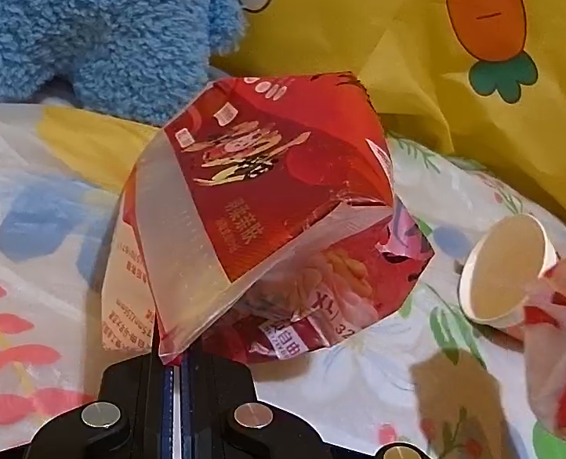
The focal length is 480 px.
distance camera to the red bag located at (261, 208) (centimetres) ... 10.2
distance camera to the point at (440, 447) (centimetres) ... 19.6
distance camera to the point at (209, 287) (centimetres) ... 9.5
